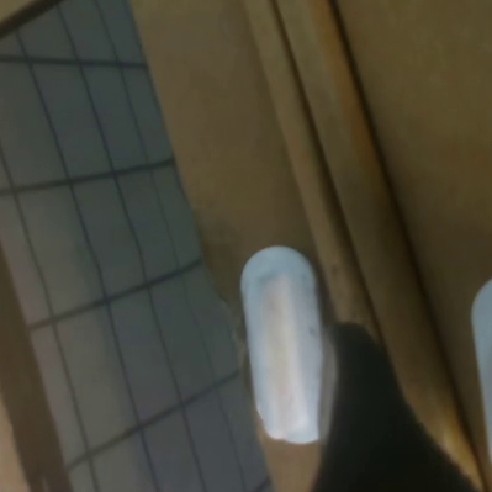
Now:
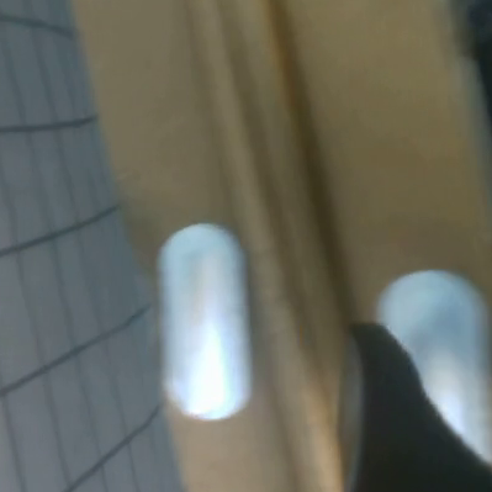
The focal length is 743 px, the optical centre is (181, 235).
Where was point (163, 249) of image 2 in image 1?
[242, 274]
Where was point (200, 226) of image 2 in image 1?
[273, 248]
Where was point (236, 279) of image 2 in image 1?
[310, 298]
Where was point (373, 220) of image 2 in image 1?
[442, 227]
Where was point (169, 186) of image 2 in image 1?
[239, 213]
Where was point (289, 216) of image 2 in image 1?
[355, 231]
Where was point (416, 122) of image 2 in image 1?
[474, 123]
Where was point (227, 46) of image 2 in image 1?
[278, 72]
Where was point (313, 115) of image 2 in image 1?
[371, 128]
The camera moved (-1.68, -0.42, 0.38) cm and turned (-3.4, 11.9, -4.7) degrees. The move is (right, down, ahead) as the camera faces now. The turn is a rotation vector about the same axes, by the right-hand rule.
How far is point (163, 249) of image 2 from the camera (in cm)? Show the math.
Same point in image 1: (242, 274)
Lens distortion: small
Corrected for the turn = (242, 274) rotated by (3.4, -11.9, 4.7) degrees = (86, 228)
Shift in x = 86 - 163 = -77 px
Pixels from centre = 86 - 181 = -95 px
Depth = (focal length * move right - pixels from centre * move ahead) / shift = (743 * (-1.68) - (-95) * 0.38) / (-77) = (-1248.24 - (-36.1)) / (-77) = -1212.14 / (-77) = 15.7 cm
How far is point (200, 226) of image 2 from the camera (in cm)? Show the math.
Same point in image 1: (273, 248)
Lens distortion: small
Corrected for the turn = (273, 248) rotated by (3.4, -11.9, 4.7) degrees = (119, 205)
Shift in x = 119 - 200 = -81 px
Pixels from centre = 119 - 181 = -62 px
Depth = (focal length * move right - pixels from centre * move ahead) / shift = (743 * (-1.68) - (-62) * 0.38) / (-81) = (-1248.24 - (-23.56)) / (-81) = -1224.68 / (-81) = 15.1 cm
